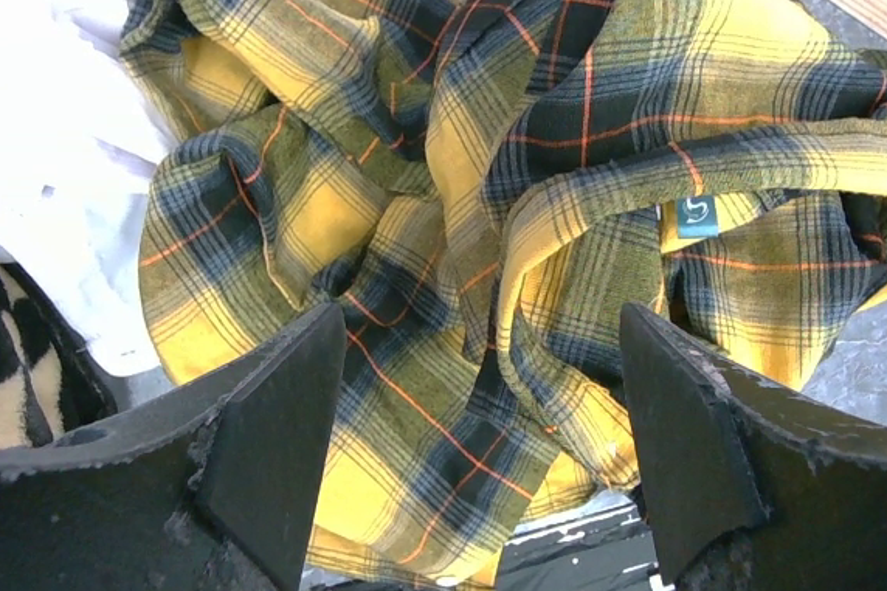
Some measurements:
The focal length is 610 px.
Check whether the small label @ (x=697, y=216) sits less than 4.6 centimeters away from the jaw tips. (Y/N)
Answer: N
